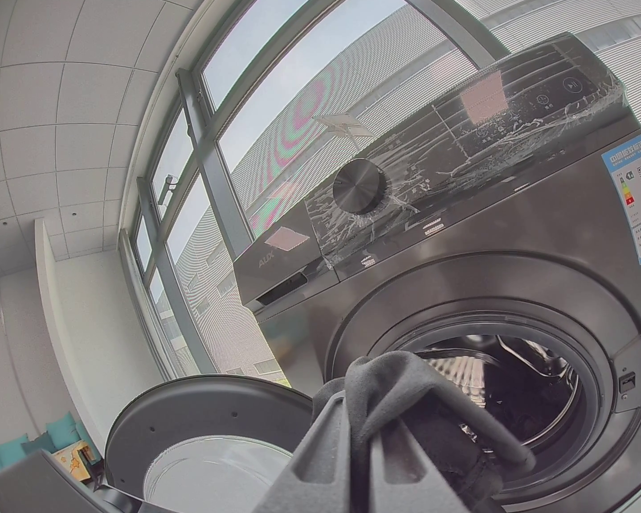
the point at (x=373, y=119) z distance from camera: 87.5 centimeters.
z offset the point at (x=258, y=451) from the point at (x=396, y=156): 4.3 centimeters.
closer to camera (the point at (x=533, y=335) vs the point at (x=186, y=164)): The point at (x=533, y=335).
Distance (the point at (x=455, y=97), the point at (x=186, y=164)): 212.7 centimeters.
